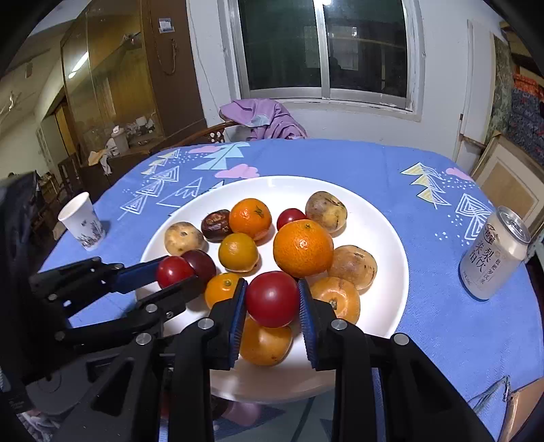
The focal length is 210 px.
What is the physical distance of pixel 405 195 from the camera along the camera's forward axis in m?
0.275

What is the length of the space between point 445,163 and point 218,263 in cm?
49.4

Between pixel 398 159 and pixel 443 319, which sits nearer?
pixel 443 319

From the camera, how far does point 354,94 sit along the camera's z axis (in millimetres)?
995

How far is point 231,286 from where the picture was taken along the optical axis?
14.6 cm

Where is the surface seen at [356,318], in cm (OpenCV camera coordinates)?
(5.6, 5.9, 12.7)

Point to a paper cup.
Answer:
[81,221]

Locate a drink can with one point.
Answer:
(492, 253)

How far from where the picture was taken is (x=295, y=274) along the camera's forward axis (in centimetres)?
15.2

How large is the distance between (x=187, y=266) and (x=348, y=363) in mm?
130

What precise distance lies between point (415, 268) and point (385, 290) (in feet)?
0.226

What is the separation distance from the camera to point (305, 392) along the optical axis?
0.095 meters

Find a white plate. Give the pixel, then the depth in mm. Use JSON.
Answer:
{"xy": [384, 231], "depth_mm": 190}

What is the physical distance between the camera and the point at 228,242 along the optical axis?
7.30 inches

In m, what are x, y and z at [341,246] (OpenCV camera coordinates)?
(0.057, 0.012, 0.169)

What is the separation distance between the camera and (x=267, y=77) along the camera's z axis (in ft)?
3.614

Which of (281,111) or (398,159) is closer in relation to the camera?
(398,159)

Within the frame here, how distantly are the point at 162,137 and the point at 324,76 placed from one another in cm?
100.8

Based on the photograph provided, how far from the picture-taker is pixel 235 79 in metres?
1.082

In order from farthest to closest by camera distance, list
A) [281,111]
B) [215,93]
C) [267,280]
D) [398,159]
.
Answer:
1. [215,93]
2. [281,111]
3. [398,159]
4. [267,280]
